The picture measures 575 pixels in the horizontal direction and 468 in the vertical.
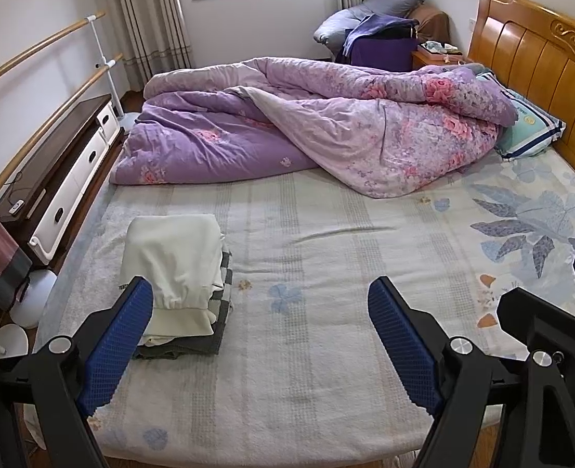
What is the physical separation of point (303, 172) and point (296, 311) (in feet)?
1.723

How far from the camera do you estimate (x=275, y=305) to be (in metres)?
0.759

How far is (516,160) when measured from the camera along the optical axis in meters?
1.014

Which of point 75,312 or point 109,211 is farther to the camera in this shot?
point 109,211

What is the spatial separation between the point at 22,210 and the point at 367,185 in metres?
1.624

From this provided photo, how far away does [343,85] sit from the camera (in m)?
1.208

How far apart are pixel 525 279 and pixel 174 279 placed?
901 mm

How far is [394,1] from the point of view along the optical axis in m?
2.002

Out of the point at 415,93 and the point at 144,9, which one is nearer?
the point at 415,93

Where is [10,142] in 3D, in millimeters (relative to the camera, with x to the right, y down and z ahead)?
(-1805, -537, 1434)

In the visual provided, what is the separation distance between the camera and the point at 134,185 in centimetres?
108.3

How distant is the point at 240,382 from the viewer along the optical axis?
2.070 ft

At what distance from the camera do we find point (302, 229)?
0.913 metres

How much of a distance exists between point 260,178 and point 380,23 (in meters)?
1.732

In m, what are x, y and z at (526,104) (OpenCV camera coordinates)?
(1.136, -0.546, 1.081)

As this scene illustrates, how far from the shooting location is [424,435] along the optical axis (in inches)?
20.18

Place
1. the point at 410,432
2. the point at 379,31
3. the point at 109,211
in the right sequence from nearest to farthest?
the point at 410,432, the point at 109,211, the point at 379,31

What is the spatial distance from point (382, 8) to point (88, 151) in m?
2.516

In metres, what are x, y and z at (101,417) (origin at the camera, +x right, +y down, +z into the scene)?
(-0.410, 0.441, 0.555)

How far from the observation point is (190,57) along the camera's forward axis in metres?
2.745

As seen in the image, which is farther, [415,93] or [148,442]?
[415,93]

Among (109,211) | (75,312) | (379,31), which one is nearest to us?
(75,312)

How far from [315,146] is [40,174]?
1.557 m
